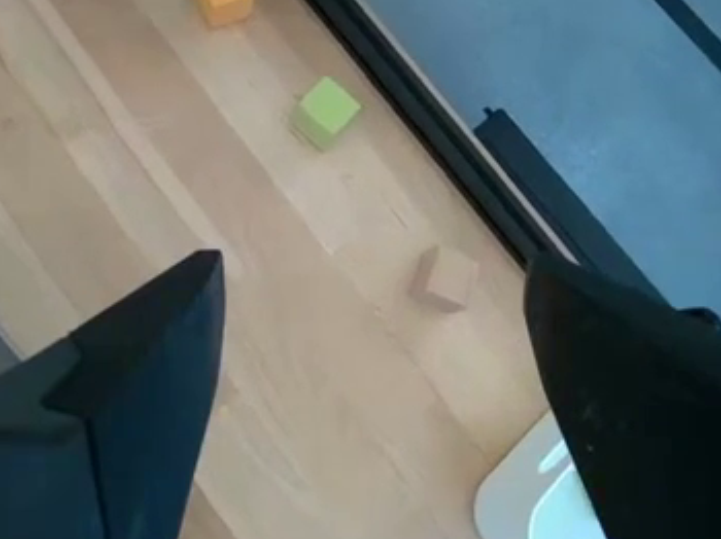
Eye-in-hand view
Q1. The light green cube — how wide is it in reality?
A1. 4.0 cm

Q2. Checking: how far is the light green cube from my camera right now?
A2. 42.3 cm

